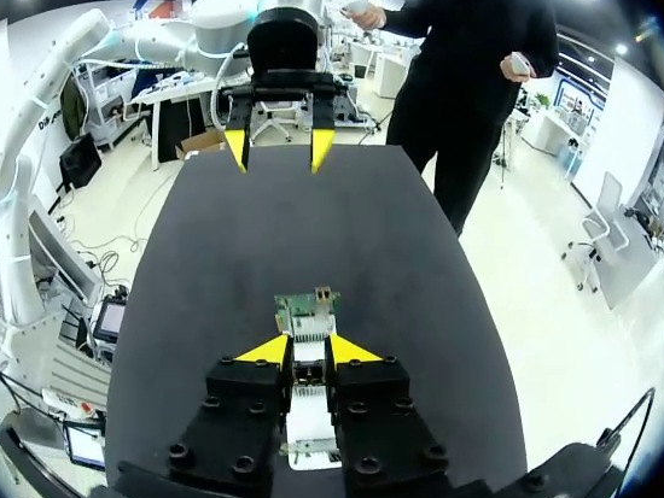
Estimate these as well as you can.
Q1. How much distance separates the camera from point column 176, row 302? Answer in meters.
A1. Relative to the camera, point column 176, row 302 sits at a depth of 0.377 m.

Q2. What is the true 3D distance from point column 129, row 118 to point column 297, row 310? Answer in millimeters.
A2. Measured point to point, point column 129, row 118 and point column 297, row 310 are 3693 mm apart.

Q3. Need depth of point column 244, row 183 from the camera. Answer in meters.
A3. The camera is separated from point column 244, row 183 by 0.582 m.

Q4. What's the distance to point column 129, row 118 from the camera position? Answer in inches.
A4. The depth of point column 129, row 118 is 87.4 in.

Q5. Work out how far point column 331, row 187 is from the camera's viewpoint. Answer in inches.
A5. The distance from the camera to point column 331, row 187 is 23.1 in.

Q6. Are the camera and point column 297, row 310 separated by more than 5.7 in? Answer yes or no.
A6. yes

